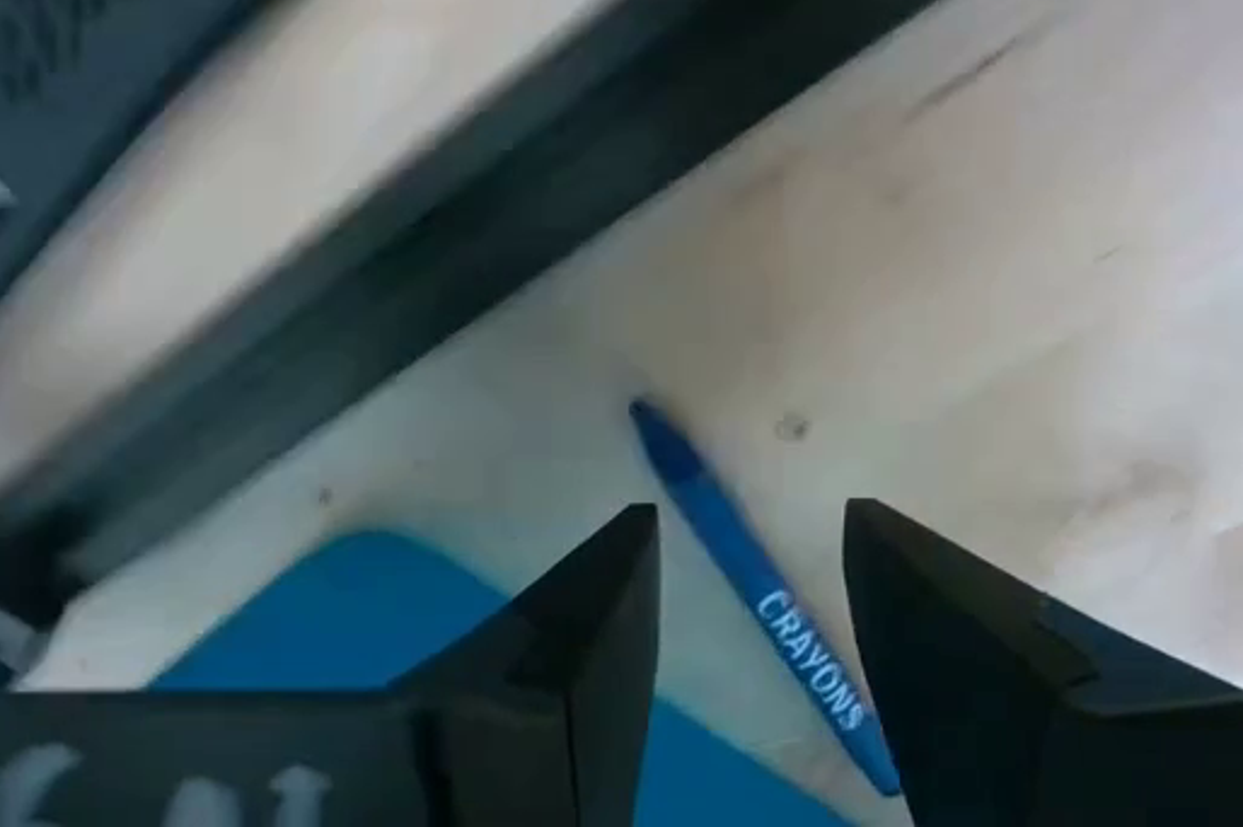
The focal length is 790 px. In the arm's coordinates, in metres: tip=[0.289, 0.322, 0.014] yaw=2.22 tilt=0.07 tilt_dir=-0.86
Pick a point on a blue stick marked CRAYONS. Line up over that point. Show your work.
Blue stick marked CRAYONS: pixel (726, 550)
Going straight down, the gripper lands at: (746, 499)
Gap right in the image ≈ -0.002 m
Gap up in the image ≈ -0.008 m
Image right, in the arm's axes = (cos(yaw), sin(yaw)) = (cos(2.22), sin(2.22)) = (-0.605, 0.797)
Image up, in the arm's axes = (-sin(yaw), cos(yaw)) = (-0.797, -0.605)
Move = gap right · image right + gap up · image up = -0.002 · (-0.605, 0.797) + (-0.008) · (-0.797, -0.605) = (0.008, 0.003) m
Goal = tip + move = (0.289, 0.322) + (0.008, 0.003) = (0.297, 0.325) m
Distance to move = √(0.008² + 0.003²) = 0.009 m
Lined up already (within 0.02 m)? 0.009 < 0.02, so yes
